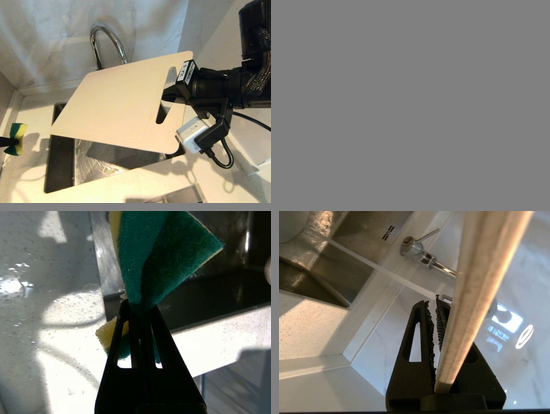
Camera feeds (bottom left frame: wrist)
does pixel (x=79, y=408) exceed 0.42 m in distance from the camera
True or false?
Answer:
False
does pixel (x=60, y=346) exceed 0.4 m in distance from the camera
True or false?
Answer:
False
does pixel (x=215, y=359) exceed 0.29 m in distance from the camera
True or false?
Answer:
True
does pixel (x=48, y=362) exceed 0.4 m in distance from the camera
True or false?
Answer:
False
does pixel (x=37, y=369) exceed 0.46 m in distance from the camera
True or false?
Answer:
False
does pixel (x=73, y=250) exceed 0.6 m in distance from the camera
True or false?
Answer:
False
